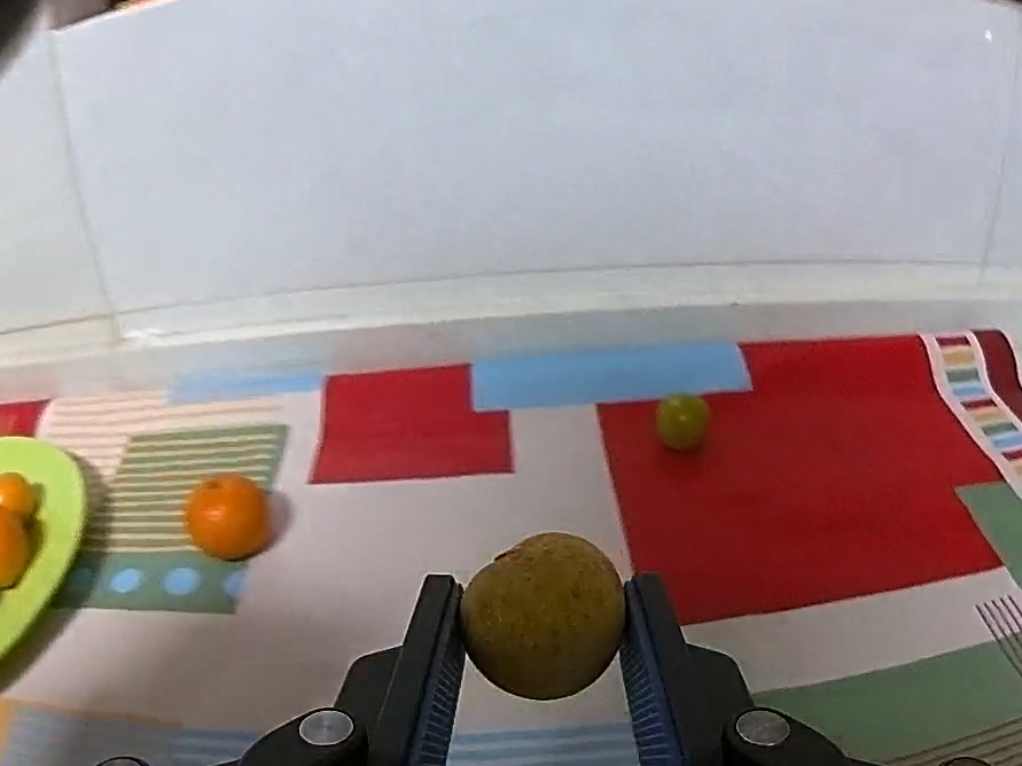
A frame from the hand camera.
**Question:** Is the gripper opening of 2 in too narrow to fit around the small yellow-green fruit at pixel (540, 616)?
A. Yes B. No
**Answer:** B.

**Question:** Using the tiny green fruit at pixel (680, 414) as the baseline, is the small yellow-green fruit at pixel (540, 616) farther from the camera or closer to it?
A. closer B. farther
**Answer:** A.

